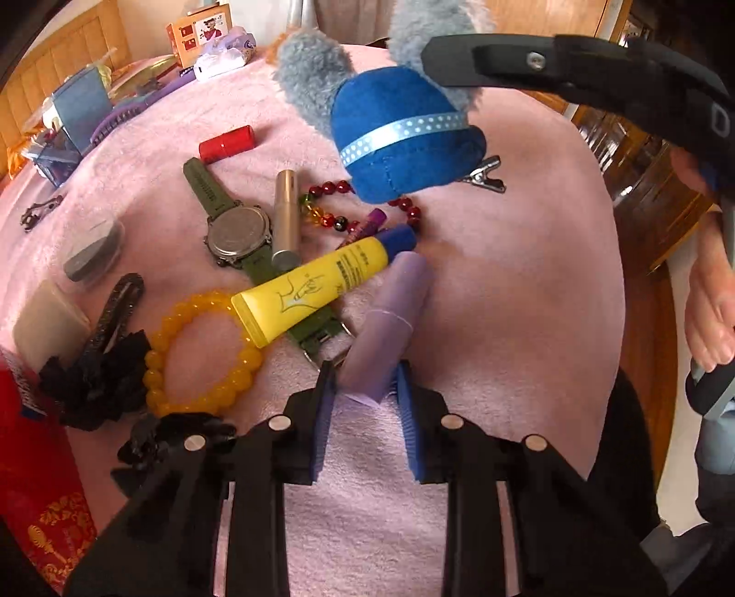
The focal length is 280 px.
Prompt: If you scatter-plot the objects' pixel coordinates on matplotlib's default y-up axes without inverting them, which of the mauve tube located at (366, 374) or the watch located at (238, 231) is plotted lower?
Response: the watch

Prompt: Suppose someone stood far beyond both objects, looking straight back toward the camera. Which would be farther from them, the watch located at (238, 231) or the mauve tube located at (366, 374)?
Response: the mauve tube

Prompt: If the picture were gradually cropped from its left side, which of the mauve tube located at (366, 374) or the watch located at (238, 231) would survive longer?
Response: the mauve tube

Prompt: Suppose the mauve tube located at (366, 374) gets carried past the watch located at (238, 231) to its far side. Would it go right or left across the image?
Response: left

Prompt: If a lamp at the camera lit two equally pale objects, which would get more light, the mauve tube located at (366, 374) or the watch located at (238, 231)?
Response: the mauve tube

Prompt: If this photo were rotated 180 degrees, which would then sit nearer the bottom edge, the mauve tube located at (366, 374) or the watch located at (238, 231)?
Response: the watch

